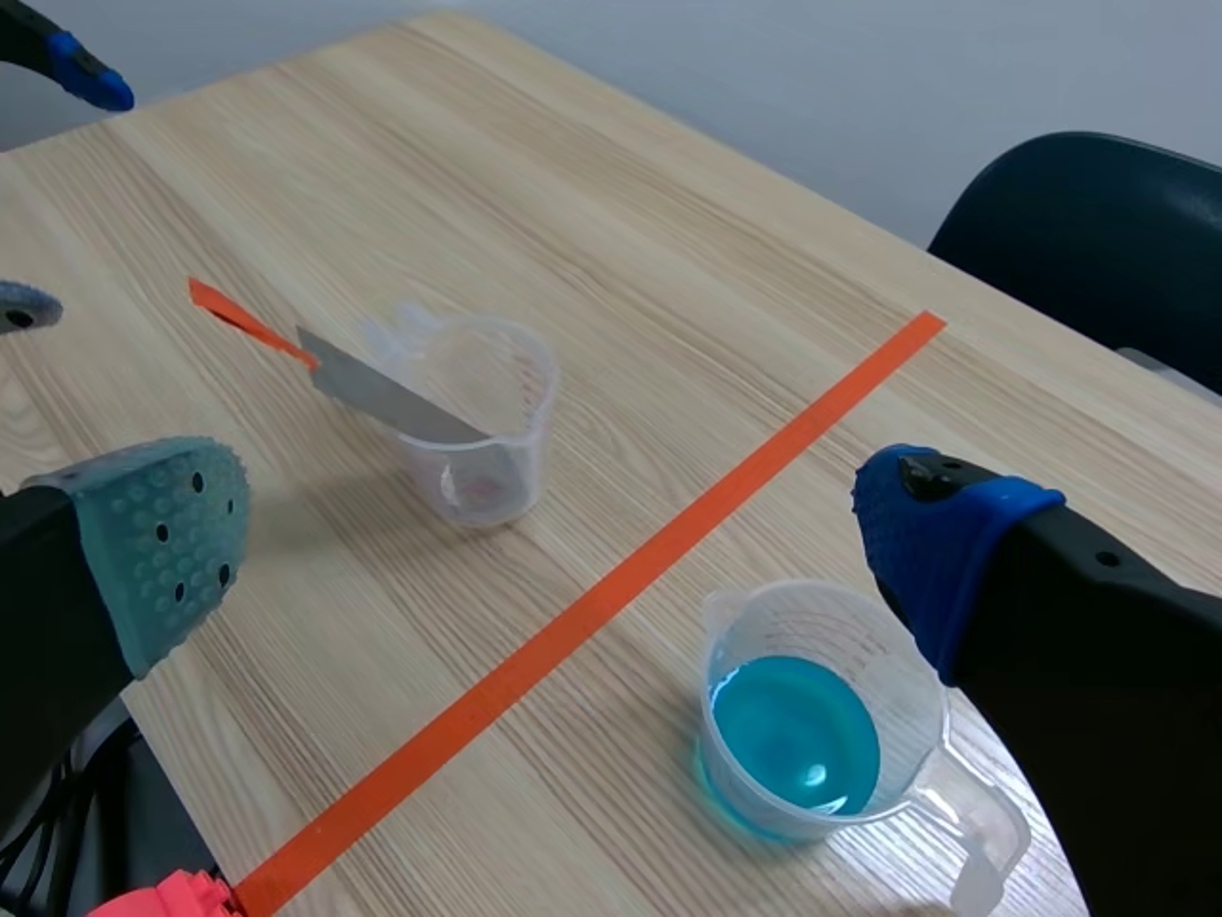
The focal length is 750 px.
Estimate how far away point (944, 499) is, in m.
0.092
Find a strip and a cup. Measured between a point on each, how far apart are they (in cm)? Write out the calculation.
Strip: at (422, 755), depth: about 34.4 cm
Cup: at (482, 367), depth: about 42.7 cm
Difference across the image: about 18.9 cm
Depth difference = 42.7 - 34.4 = 8.3 cm
Distance = sqrt(difference across the image^2 + depth difference^2) = sqrt(18.9^2 + 8.3^2) = 20.6 cm
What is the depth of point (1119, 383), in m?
0.505
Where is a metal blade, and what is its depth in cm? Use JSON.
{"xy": [340, 377], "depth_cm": 35.8}
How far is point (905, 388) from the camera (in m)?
0.496
